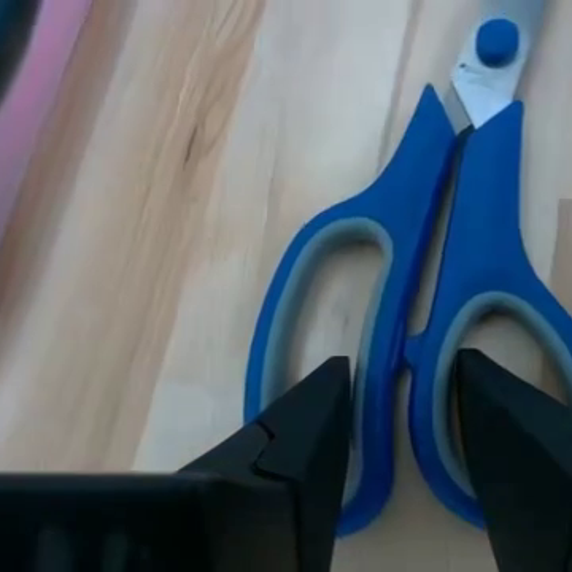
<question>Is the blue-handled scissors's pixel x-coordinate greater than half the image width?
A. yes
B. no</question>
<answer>A.</answer>
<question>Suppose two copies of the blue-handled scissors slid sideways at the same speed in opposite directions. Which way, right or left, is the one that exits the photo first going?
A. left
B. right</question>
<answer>B.</answer>
